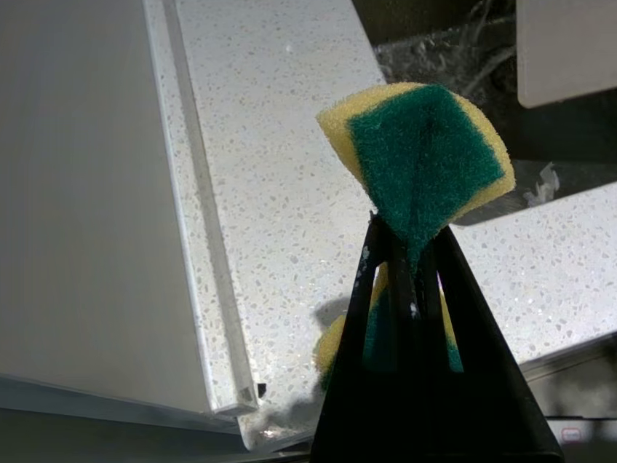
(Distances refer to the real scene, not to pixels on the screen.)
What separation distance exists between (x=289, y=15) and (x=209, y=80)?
3.57 inches

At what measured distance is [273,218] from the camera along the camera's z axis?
1.015 feet

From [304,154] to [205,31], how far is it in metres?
0.15

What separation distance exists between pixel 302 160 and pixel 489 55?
0.48m

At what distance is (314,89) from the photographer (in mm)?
357

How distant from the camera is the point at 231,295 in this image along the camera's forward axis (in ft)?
0.93

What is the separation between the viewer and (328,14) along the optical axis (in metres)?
0.39

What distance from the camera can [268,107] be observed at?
352 mm

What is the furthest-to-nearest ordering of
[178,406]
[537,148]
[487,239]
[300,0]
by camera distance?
[537,148]
[300,0]
[487,239]
[178,406]

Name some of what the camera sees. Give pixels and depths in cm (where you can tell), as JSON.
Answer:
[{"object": "bench", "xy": [279, 124], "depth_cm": 34.4}, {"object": "sponge", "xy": [420, 155]}]

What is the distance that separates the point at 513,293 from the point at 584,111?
46.9 centimetres

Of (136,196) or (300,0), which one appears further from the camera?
(300,0)

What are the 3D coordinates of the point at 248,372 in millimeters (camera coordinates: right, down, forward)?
(-32, 77, 264)

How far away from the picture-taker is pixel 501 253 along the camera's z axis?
279 millimetres

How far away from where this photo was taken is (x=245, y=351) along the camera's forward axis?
0.27 meters

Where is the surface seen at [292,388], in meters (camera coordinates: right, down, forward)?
(-0.009, 0.086, 0.259)

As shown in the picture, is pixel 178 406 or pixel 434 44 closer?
pixel 178 406

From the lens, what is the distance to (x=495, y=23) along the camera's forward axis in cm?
68.0
